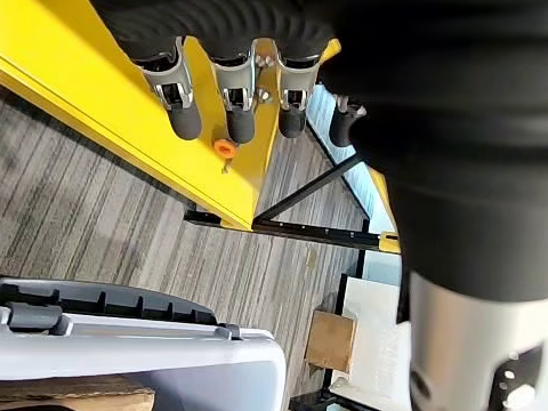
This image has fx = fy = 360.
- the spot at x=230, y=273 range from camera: 98.6 cm
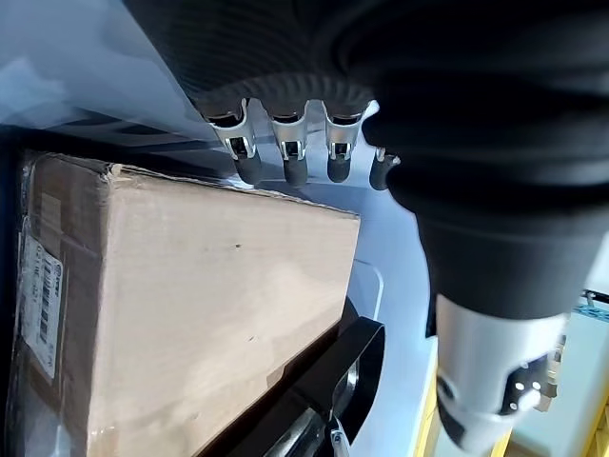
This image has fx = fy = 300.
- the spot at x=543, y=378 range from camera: 6.5 cm
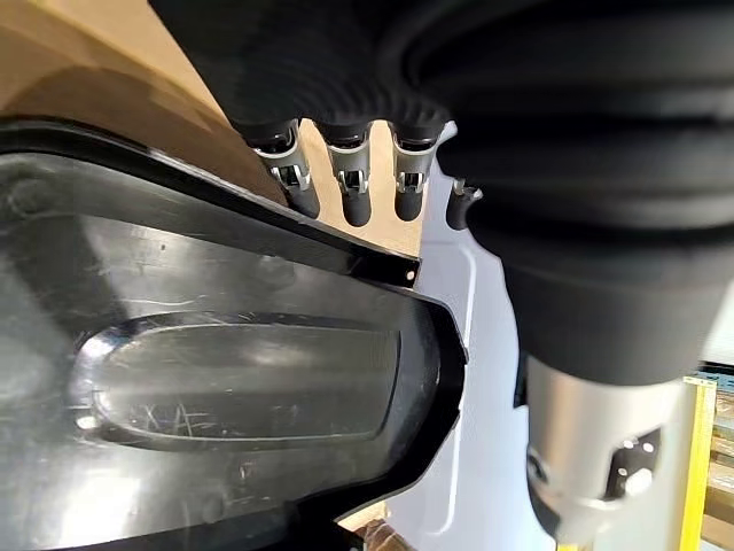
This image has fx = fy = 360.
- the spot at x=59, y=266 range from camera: 11.1 cm
